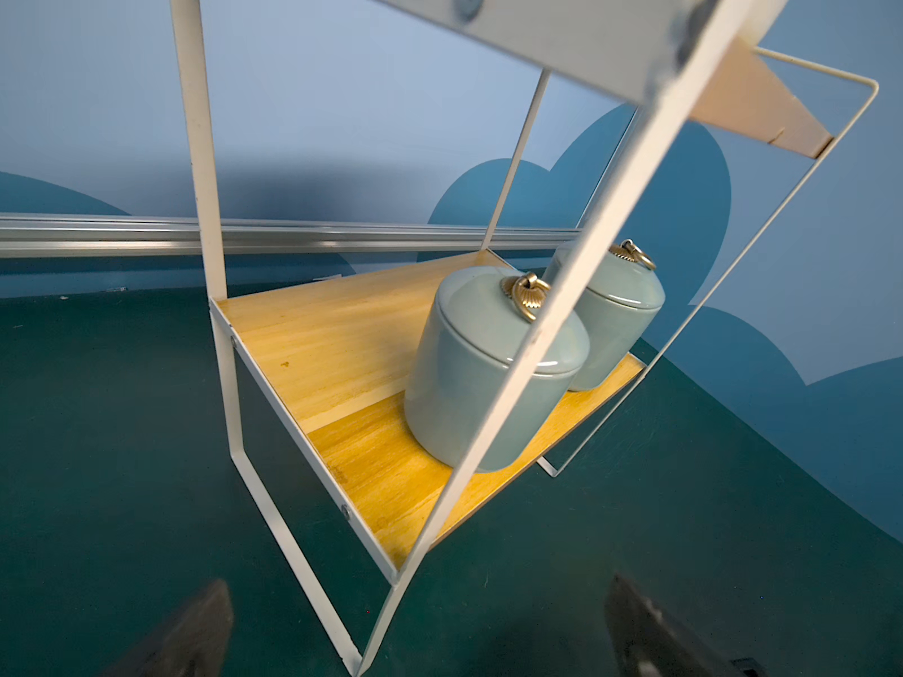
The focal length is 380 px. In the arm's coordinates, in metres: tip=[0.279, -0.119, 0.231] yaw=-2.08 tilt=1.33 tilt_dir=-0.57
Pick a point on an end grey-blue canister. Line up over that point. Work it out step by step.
End grey-blue canister: pixel (474, 330)
Spot straight below the gripper: below the picture
Error right in the picture ≈ 0.021 m
Error up in the picture ≈ 0.089 m
Picture right, in the arm's axes = (cos(yaw), sin(yaw)) = (cos(-2.08), sin(-2.08)) = (-0.487, -0.873)
Picture up, in the arm's axes = (-sin(yaw), cos(yaw)) = (0.873, -0.487)
Move = error right × picture right + error up × picture up = 0.021 × (-0.487, -0.873) + 0.089 × (0.873, -0.487) = (0.067, -0.062) m
New position = tip + move = (0.279, -0.119) + (0.067, -0.062) = (0.346, -0.181) m
Distance to move = √(0.067² + (-0.062)²) = 0.091 m
Lined up already (within 0.02 m)? 0.091 ≥ 0.02, so no
